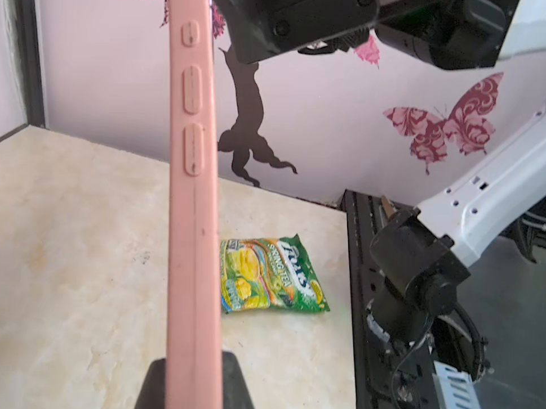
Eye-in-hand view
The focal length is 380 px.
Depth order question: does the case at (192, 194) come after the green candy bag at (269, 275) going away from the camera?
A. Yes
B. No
B
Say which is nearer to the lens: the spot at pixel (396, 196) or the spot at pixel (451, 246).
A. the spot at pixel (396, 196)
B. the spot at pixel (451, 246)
B
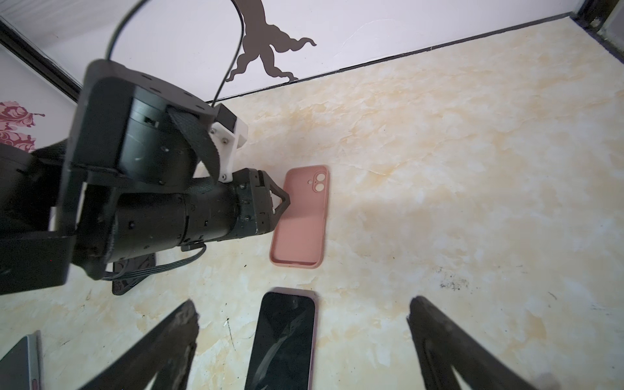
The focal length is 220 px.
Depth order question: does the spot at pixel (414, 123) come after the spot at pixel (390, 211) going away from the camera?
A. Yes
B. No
A
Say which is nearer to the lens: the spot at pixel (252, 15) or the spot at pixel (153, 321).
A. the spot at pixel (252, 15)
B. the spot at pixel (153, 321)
B
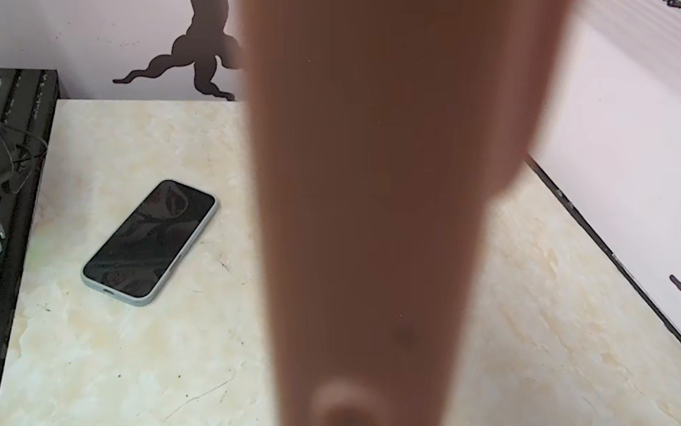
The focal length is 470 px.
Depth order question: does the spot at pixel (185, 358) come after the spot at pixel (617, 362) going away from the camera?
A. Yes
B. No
B
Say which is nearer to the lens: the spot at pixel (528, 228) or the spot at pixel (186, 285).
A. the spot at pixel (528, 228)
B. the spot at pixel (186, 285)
B
